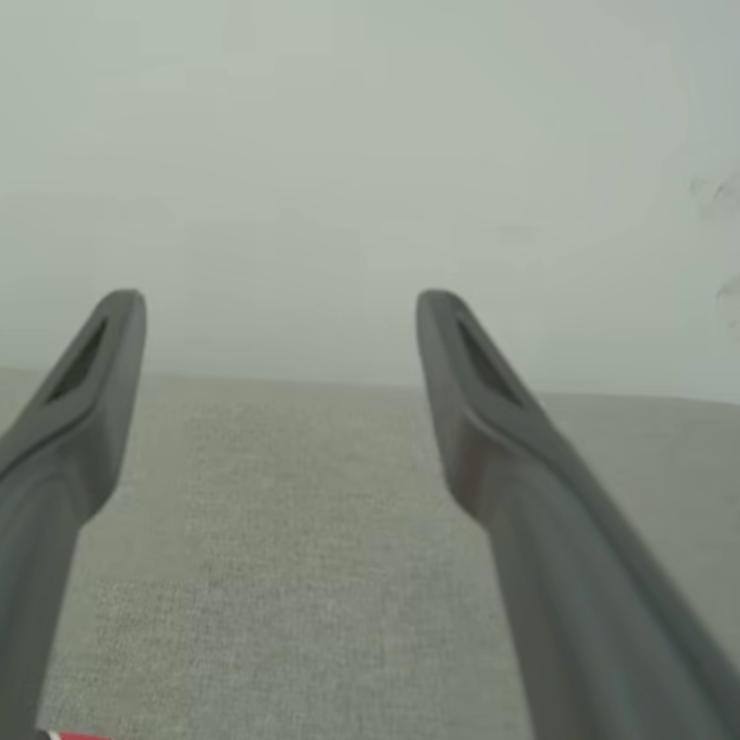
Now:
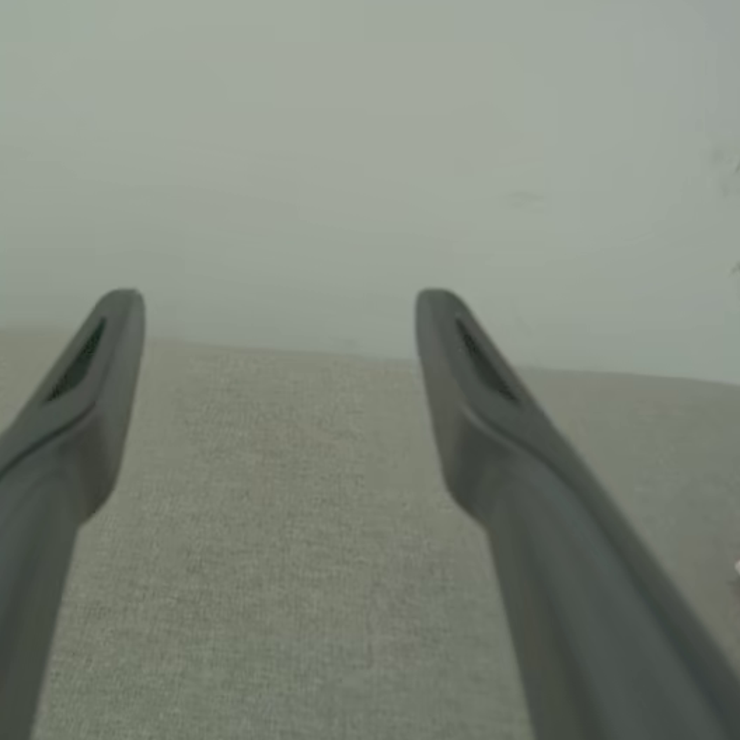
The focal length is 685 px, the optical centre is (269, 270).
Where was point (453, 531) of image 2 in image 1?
[457, 543]
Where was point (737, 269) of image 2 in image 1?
[724, 292]
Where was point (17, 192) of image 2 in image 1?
[32, 237]
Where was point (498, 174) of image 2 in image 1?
[490, 208]
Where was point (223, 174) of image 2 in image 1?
[229, 215]
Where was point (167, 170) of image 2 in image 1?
[175, 212]
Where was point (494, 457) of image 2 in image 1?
on the gripper
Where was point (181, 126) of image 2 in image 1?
[188, 171]
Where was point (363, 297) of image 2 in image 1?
[366, 329]
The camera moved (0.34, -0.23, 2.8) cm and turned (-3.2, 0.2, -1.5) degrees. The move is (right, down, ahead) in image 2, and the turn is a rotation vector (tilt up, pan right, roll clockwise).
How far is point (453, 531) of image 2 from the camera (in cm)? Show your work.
Same point in image 1: (457, 543)
Lens distortion: small
Corrected for the turn = (457, 543) rotated by (3.2, -0.2, 1.5) degrees = (444, 504)
Shift in y = 504 − 531 = -27 px
Pixels from centre = 504 − 270 = 234 px
Depth = (focal length × move down − pixels from centre × move ahead) / shift = (685 × (-0.23) − 234 × 2.8) / (-27) = (-157.55 − 655.2) / (-27) = -812.75 / (-27) = 30.1 cm
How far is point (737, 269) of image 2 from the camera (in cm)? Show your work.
Same point in image 1: (724, 292)
Lens distortion: too large to triangulate
Depth by eye ≈ 59.6 cm
